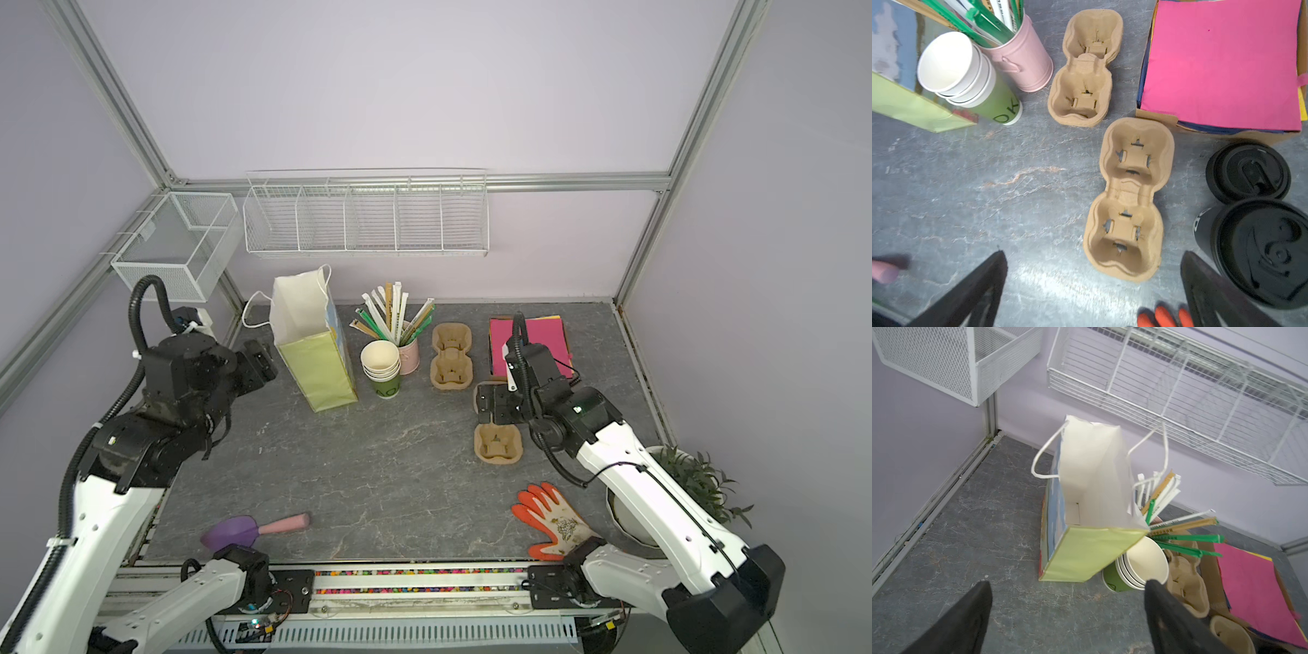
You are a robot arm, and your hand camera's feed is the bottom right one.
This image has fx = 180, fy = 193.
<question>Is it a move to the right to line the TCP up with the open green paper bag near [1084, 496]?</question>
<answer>Yes</answer>
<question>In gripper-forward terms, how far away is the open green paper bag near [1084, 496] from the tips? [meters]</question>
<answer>The open green paper bag near [1084, 496]: 0.386 meters.</answer>
